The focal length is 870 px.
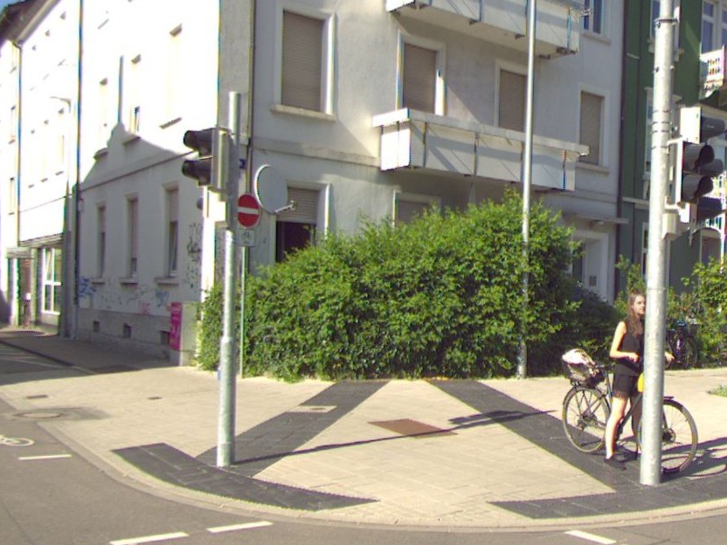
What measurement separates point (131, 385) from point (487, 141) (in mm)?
9798

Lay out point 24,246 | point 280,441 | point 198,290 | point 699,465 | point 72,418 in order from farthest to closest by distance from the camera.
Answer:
point 24,246, point 198,290, point 72,418, point 280,441, point 699,465

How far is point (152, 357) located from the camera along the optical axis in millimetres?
20093

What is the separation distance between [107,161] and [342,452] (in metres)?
18.4

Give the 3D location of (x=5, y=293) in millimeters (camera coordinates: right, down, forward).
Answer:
(-15217, 949, 39597)

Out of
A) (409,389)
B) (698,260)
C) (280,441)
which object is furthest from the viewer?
(698,260)

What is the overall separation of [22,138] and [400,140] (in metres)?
22.5

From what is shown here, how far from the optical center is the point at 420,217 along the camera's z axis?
1736 centimetres

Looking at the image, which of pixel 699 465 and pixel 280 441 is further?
pixel 280 441

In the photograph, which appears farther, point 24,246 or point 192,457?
point 24,246

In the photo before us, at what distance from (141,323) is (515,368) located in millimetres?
10252

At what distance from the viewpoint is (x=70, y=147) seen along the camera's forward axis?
1155 inches

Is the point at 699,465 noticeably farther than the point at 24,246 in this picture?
No

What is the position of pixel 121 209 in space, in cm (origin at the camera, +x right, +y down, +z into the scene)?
(-623, -157, 2386)

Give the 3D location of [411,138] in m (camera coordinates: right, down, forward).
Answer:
(1.10, -2.81, 19.15)

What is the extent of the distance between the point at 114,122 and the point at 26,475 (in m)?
17.9

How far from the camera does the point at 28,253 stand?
36055 millimetres

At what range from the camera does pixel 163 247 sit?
2095 centimetres

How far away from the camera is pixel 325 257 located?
15.6m

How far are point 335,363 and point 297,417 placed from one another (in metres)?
4.24

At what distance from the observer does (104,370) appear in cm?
1743

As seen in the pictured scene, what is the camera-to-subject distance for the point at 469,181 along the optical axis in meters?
21.4

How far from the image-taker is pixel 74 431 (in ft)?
35.6
